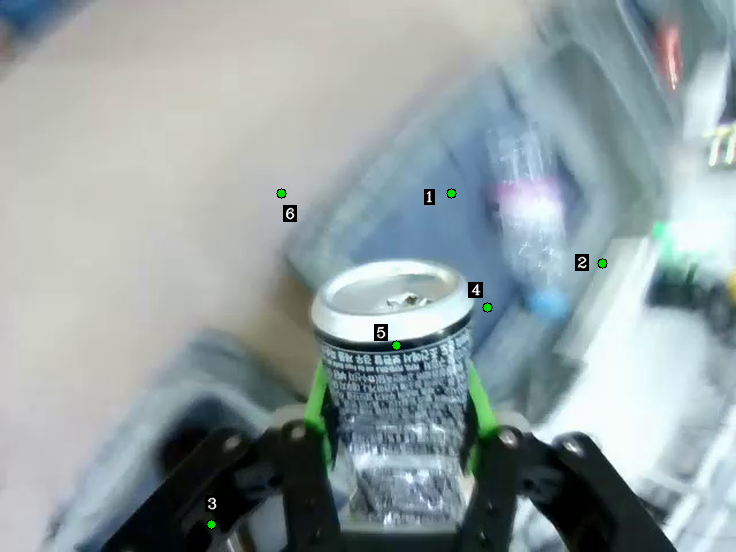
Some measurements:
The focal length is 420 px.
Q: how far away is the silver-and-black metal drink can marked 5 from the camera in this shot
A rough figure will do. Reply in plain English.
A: Estimated at 109mm.
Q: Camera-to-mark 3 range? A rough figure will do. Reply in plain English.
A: Its depth is about 90mm.
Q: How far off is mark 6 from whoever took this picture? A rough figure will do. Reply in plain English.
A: I'd estimate 303mm.
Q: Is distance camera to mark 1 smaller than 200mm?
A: No
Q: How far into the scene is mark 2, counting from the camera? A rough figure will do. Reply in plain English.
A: It's 336mm away.
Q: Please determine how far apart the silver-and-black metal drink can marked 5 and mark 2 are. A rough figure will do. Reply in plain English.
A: Looks like 307mm.
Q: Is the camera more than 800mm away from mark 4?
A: No
